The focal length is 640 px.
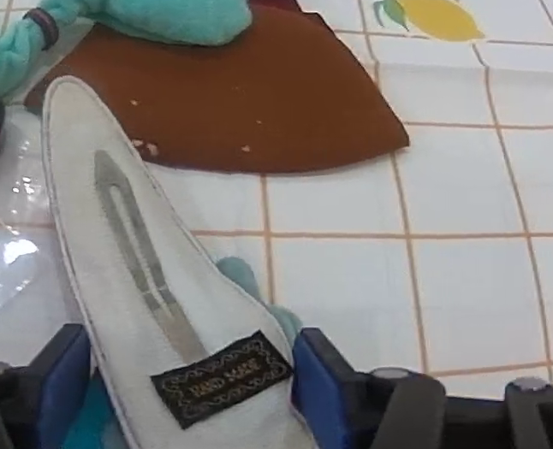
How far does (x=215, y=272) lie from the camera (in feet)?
0.477

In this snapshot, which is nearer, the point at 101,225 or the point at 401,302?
the point at 101,225

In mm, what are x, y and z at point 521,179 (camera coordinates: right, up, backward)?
(95, 16, -235)

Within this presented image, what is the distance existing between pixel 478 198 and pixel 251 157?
0.277ft

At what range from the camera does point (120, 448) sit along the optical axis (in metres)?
0.124

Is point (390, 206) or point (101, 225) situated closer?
point (101, 225)

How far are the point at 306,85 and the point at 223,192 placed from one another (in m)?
0.053

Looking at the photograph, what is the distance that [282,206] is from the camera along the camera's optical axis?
210 mm

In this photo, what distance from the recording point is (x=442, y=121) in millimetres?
240

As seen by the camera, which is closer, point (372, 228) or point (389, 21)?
point (372, 228)

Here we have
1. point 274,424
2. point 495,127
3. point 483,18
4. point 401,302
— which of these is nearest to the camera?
point 274,424

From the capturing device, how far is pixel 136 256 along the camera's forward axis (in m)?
0.142

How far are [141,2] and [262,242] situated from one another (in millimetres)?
91

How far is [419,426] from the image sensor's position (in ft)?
0.268

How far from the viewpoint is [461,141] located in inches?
9.33

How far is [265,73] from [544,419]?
17.0 centimetres

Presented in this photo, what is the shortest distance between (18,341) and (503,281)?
0.522ft

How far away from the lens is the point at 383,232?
0.699 ft

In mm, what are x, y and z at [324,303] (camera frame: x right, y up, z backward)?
(15, -24, -198)

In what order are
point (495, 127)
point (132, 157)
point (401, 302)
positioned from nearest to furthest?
point (132, 157)
point (401, 302)
point (495, 127)

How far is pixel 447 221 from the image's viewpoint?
0.220 metres

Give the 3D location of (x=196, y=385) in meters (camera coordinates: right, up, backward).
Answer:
(-0.016, -0.033, -0.127)

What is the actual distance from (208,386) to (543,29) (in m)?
0.236
